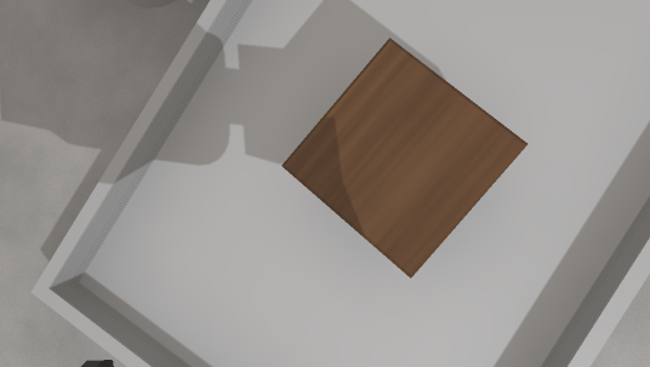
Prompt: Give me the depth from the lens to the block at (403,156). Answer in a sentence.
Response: The depth is 17.4 cm.

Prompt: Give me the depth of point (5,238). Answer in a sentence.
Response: The depth is 25.8 cm.

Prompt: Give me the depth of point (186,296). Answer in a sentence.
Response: The depth is 24.0 cm.

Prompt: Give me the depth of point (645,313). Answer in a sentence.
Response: The depth is 21.7 cm.

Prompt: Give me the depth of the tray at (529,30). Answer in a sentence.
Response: The depth is 22.7 cm.

